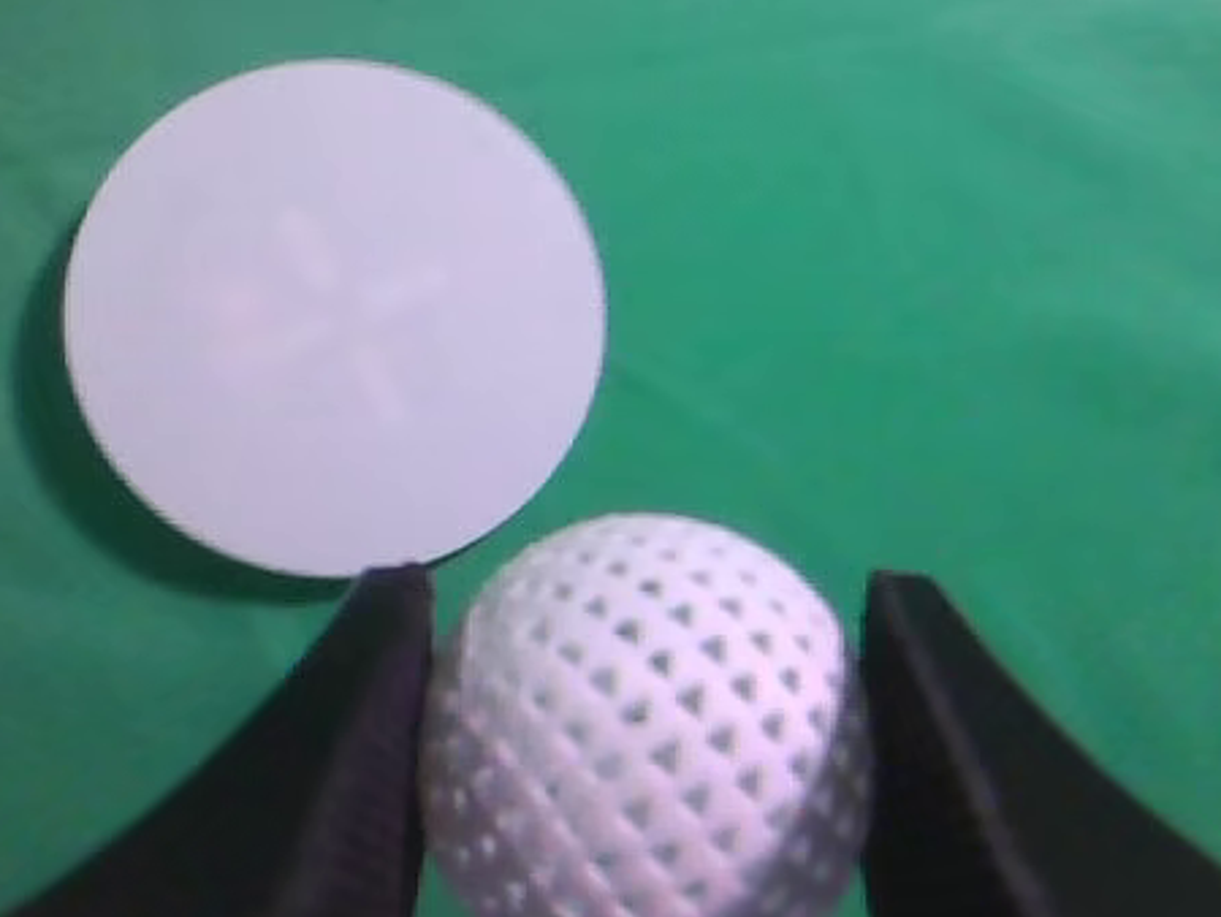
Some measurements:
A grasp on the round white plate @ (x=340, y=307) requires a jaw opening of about 0.120 m.
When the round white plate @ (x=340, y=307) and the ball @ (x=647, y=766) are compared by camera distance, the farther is the round white plate.
